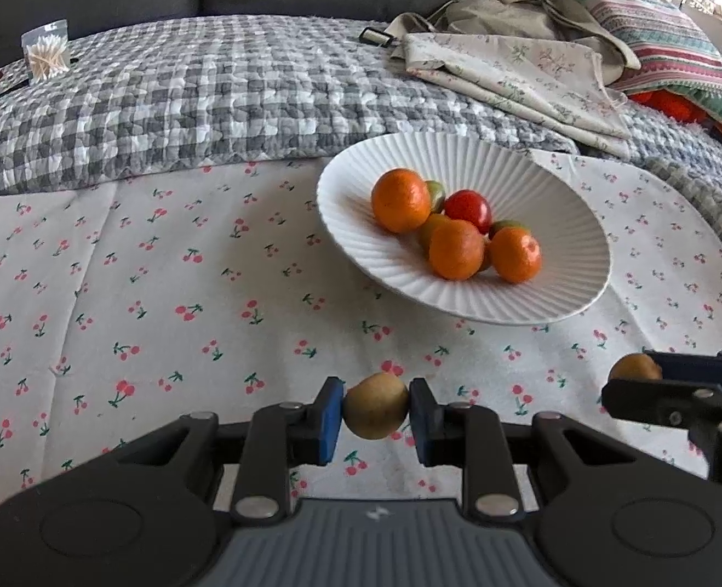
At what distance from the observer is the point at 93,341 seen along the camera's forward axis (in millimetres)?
213

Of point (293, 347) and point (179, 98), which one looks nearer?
point (293, 347)

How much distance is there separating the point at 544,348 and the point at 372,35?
51.7 cm

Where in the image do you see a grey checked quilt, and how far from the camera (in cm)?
(190, 92), 32.9 cm

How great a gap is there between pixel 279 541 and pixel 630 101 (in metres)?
0.80

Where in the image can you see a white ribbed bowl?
[562, 229]

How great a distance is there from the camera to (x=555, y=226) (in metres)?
0.29

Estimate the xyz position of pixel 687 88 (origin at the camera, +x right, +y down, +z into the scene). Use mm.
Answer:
(566, -360, 472)

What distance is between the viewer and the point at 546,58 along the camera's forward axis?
484mm

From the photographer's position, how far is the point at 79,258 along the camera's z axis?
256mm

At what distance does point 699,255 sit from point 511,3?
591 millimetres

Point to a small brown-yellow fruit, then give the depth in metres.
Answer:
(376, 405), 0.127 metres

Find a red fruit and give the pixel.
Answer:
(470, 210)

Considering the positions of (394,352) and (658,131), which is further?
(658,131)

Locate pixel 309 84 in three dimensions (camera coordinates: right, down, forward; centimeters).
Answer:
(-5.2, -20.6, 36.3)

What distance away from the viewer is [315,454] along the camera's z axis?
9.7cm

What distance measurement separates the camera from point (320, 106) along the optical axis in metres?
0.35

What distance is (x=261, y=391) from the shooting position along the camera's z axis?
0.21 meters

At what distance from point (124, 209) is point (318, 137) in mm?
183

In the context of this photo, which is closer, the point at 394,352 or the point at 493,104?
the point at 394,352

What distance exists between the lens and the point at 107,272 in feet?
0.82
